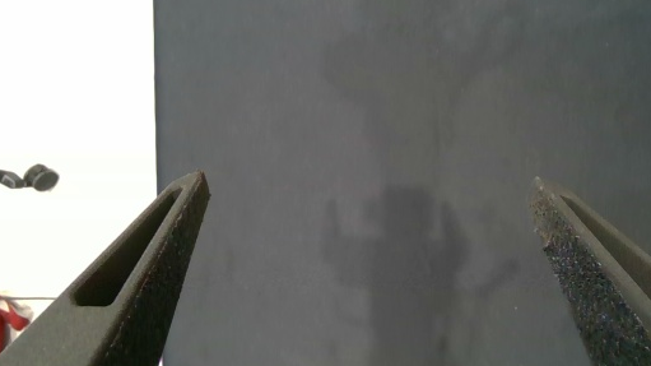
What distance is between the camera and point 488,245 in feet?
1.232

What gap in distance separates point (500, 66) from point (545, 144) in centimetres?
8.1

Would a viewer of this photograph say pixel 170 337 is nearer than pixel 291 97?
No

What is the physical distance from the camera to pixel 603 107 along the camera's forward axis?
0.355 metres

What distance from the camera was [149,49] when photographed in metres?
0.442

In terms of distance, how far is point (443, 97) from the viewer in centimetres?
38.0

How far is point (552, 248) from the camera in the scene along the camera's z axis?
0.361ft

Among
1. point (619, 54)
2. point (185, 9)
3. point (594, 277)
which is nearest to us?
point (594, 277)

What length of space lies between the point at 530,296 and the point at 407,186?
5.93 inches

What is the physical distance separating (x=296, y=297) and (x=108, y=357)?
0.351m

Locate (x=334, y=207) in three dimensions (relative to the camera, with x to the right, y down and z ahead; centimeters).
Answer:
(0.9, 2.4, 40.2)

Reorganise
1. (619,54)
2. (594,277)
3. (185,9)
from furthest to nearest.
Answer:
(185,9), (619,54), (594,277)

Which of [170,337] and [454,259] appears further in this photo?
[170,337]

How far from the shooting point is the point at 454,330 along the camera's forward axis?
38.2 centimetres

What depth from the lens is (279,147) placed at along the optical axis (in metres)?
0.410

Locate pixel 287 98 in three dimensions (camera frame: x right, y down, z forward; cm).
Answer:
(-3.7, -8.2, 40.8)

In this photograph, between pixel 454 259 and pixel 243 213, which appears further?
pixel 243 213

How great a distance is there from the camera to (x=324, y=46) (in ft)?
1.312

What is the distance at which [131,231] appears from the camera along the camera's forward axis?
0.093 metres

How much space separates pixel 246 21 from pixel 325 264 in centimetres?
25.2

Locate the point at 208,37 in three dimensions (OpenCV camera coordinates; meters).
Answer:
(-0.117, -0.146, 0.422)

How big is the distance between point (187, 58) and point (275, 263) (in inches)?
8.91

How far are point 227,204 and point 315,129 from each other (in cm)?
11.8
